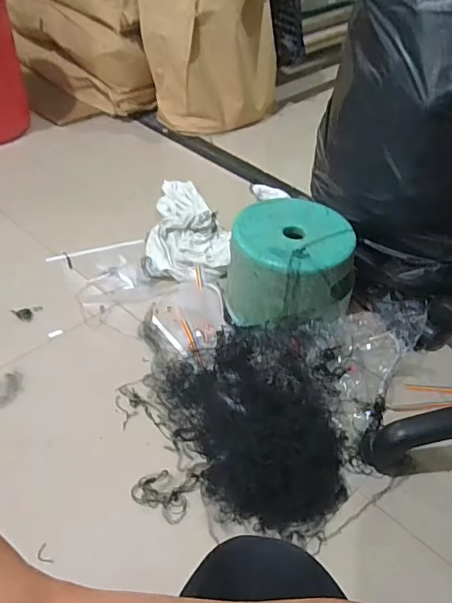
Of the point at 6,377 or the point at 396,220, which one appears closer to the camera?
the point at 6,377

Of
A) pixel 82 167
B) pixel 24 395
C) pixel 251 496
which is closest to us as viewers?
pixel 251 496

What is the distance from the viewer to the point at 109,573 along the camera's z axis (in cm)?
61.8

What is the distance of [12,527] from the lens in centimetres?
65.9

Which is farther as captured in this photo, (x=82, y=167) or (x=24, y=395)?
(x=82, y=167)

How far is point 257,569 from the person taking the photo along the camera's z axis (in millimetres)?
366

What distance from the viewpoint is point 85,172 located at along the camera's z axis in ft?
5.17

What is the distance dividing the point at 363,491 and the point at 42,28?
5.345ft

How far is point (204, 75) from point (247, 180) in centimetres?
36.8

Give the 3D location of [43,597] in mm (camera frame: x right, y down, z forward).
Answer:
(-91, 147, 232)

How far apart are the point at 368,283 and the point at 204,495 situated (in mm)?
574

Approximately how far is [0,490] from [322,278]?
612mm

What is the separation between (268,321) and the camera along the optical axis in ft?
2.98

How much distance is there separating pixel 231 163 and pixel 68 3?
0.65m

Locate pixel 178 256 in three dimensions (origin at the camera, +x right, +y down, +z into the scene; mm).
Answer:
(-98, -88, 1106)

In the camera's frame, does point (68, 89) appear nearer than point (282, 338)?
No

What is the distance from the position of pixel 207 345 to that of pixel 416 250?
448 mm

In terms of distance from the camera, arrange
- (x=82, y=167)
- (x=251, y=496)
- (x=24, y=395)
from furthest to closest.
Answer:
(x=82, y=167)
(x=24, y=395)
(x=251, y=496)

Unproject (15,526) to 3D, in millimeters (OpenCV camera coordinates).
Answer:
(-290, 310, 662)

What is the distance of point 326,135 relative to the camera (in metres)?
1.08

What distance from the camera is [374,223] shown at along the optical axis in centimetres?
100.9

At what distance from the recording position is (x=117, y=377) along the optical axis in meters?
0.89

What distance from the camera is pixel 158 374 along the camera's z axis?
0.89 m
